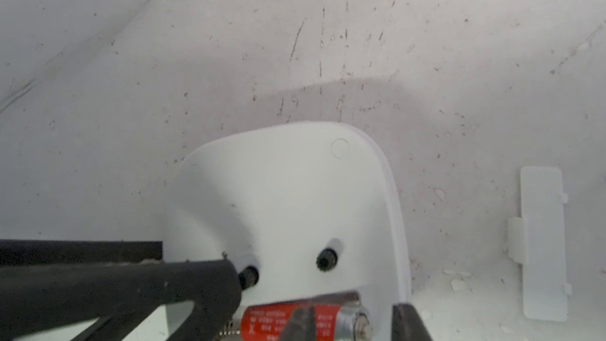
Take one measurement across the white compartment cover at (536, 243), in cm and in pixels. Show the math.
True span ≈ 2.4 cm
Opposite edges: (507, 245), (565, 242)
Apparent span = √((565 - 507)² + (245 - 242)²) = 58 px
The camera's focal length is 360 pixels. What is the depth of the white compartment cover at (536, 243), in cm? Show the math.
Distance = focal length · true span / apparent span = 360 · 2.4 / 58 = 14.9 cm
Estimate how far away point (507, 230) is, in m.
0.155
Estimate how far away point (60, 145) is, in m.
0.195
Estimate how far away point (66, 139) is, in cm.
19.5
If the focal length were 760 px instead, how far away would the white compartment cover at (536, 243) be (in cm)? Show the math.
Distance = focal length · true span / apparent span = 760 · 2.4 / 58 = 31.4 cm
